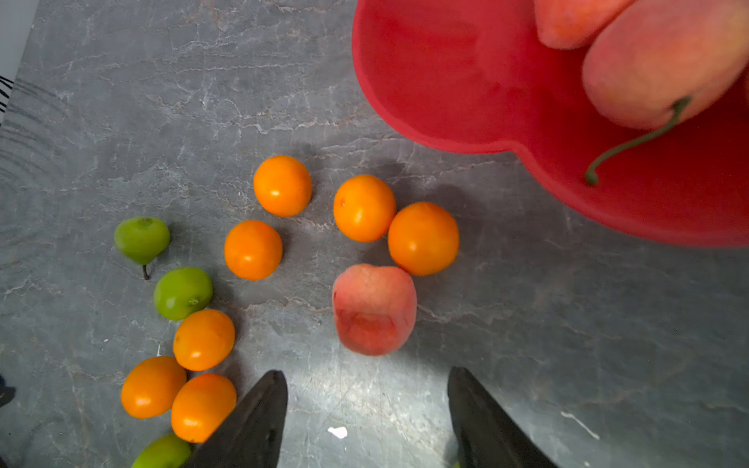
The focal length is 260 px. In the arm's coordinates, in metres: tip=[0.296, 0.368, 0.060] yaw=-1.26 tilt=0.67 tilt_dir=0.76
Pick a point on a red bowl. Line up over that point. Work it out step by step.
Red bowl: pixel (465, 81)
Spot straight below the gripper: (397, 346)
Error right in the picture ≈ 0.040 m
Error up in the picture ≈ 0.125 m
Picture right, in the arm's axes = (cos(yaw), sin(yaw)) = (cos(-1.26), sin(-1.26)) = (0.306, -0.952)
Picture up, in the arm's axes = (-sin(yaw), cos(yaw)) = (0.952, 0.306)
Move = error right × picture right + error up × picture up = 0.040 × (0.306, -0.952) + 0.125 × (0.952, 0.306) = (0.131, 0.000) m
New position = tip + move = (0.296, 0.368) + (0.131, 0.000) = (0.427, 0.368) m
Distance to move = √(0.131² + 0.000²) = 0.131 m
Lined up already (within 0.02 m)? 0.131 ≥ 0.02, so no
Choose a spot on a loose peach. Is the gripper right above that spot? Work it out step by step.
Loose peach: pixel (374, 310)
Spot straight below the gripper: (397, 346)
Error right in the picture ≈ -0.001 m
Error up in the picture ≈ 0.022 m
Picture right, in the arm's axes = (cos(yaw), sin(yaw)) = (cos(-1.26), sin(-1.26)) = (0.306, -0.952)
Picture up, in the arm's axes = (-sin(yaw), cos(yaw)) = (0.952, 0.306)
Move = error right × picture right + error up × picture up = -0.001 × (0.306, -0.952) + 0.022 × (0.952, 0.306) = (0.021, 0.008) m
New position = tip + move = (0.296, 0.368) + (0.021, 0.008) = (0.317, 0.376) m
Distance to move = √(0.021² + 0.008²) = 0.022 m
Lined up (within 0.02 m)? 0.022 ≥ 0.02, so no
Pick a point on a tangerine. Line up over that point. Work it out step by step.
Tangerine: pixel (422, 240)
Spot straight below the gripper: (397, 346)
Error right in the picture ≈ 0.018 m
Error up in the picture ≈ 0.050 m
Picture right, in the arm's axes = (cos(yaw), sin(yaw)) = (cos(-1.26), sin(-1.26)) = (0.306, -0.952)
Picture up, in the arm's axes = (-sin(yaw), cos(yaw)) = (0.952, 0.306)
Move = error right × picture right + error up × picture up = 0.018 × (0.306, -0.952) + 0.050 × (0.952, 0.306) = (0.053, -0.002) m
New position = tip + move = (0.296, 0.368) + (0.053, -0.002) = (0.349, 0.366) m
Distance to move = √(0.053² + (-0.002)²) = 0.053 m
Lined up already (within 0.02 m)? 0.053 ≥ 0.02, so no
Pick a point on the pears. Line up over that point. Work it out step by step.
Pears: pixel (182, 293)
Spot straight below the gripper: (397, 346)
Error right in the picture ≈ -0.126 m
Error up in the picture ≈ 0.024 m
Picture right, in the arm's axes = (cos(yaw), sin(yaw)) = (cos(-1.26), sin(-1.26)) = (0.306, -0.952)
Picture up, in the arm's axes = (-sin(yaw), cos(yaw)) = (0.952, 0.306)
Move = error right × picture right + error up × picture up = -0.126 × (0.306, -0.952) + 0.024 × (0.952, 0.306) = (-0.016, 0.127) m
New position = tip + move = (0.296, 0.368) + (-0.016, 0.127) = (0.280, 0.495) m
Distance to move = √((-0.016)² + 0.127²) = 0.128 m
Lined up already (within 0.02 m)? 0.128 ≥ 0.02, so no
